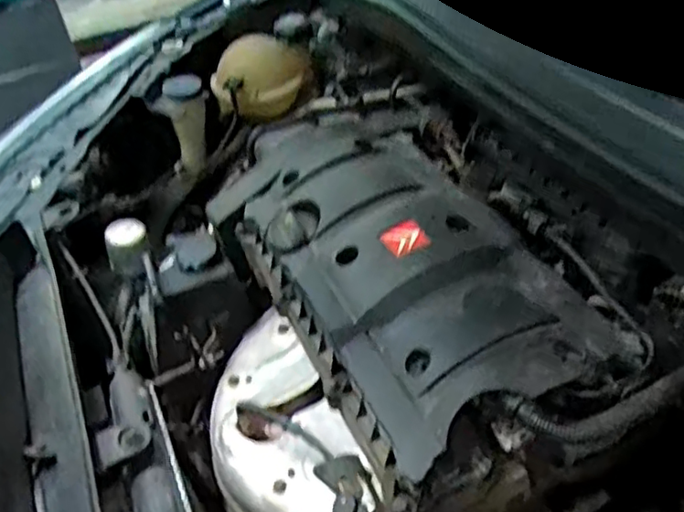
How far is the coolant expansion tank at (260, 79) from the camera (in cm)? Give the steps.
Edges: (210, 78), (311, 78)
Physical size ≈ 15.8 cm
Size in pixels = 311 − 210 = 101 px
Focal length ≈ 650 px
Depth = focal length × physical size ÷ size in pixels = 650 × 15.8 ÷ 101 = 101.7 cm
